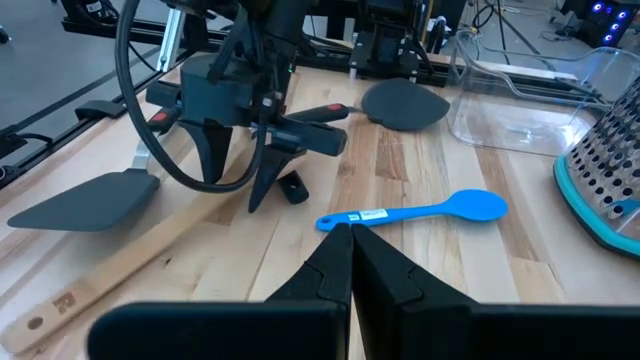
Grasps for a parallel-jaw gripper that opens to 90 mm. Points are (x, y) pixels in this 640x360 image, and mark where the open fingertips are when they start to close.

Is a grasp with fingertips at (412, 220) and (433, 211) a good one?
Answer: No

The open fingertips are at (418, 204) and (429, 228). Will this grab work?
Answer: Yes

